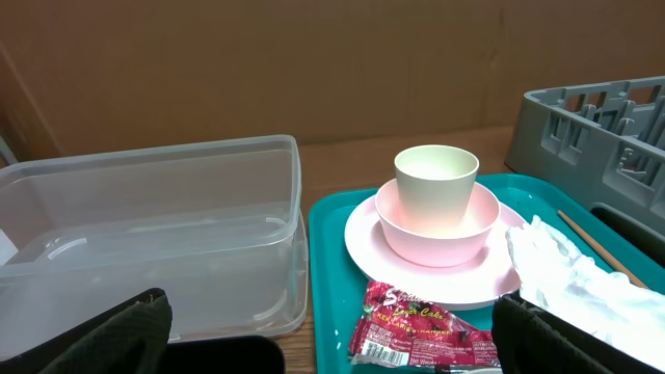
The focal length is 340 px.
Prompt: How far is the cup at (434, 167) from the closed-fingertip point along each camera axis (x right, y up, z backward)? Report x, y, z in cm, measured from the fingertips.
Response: (10.3, 5.5, -24.7)

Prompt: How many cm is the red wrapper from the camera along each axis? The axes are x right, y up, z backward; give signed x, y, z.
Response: (5.8, -11.1, -25.7)

